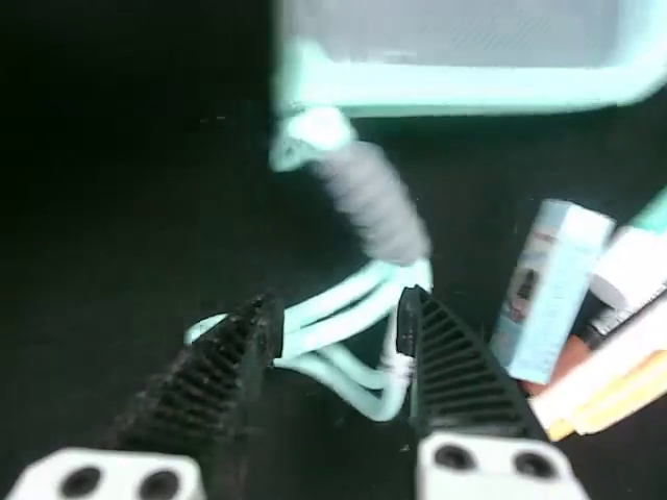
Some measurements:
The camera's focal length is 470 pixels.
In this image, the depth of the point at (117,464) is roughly 73 mm.
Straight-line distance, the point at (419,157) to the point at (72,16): 109 mm.
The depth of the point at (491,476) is 72 mm.
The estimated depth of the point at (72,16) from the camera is 132 mm.
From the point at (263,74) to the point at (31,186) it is 74 mm.
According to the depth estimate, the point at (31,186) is 136 mm from the camera.
